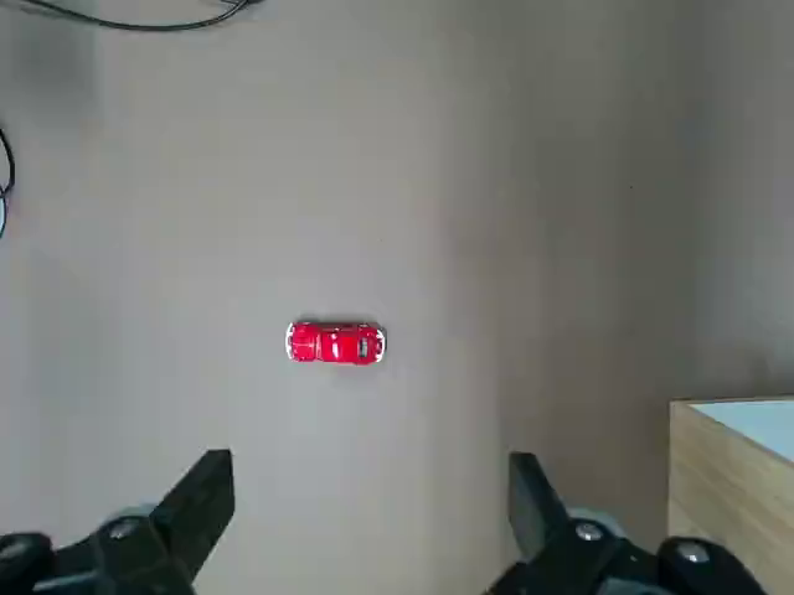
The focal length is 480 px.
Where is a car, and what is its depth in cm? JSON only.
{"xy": [335, 345], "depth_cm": 56.0}
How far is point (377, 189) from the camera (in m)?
0.561
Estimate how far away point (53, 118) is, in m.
0.555
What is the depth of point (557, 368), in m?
0.585
